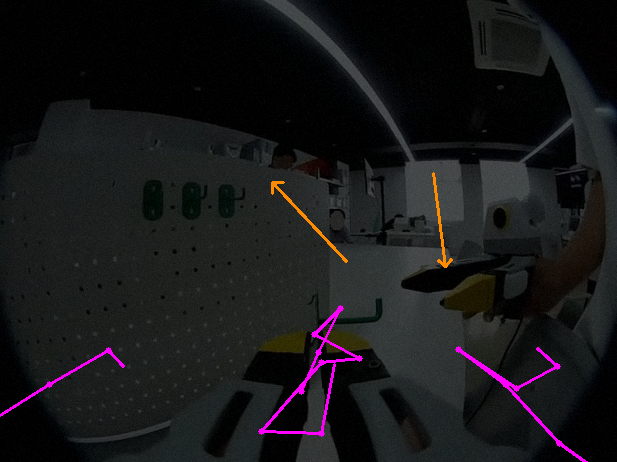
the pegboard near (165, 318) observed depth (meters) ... 0.18
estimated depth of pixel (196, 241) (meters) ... 0.22
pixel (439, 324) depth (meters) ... 0.44
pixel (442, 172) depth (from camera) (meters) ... 4.65
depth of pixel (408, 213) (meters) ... 5.11
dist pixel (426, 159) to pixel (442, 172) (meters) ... 0.58
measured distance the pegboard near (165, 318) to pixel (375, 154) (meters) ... 5.53
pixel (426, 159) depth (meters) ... 4.80
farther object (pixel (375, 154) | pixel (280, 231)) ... pixel (375, 154)
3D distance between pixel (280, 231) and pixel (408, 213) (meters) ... 5.50
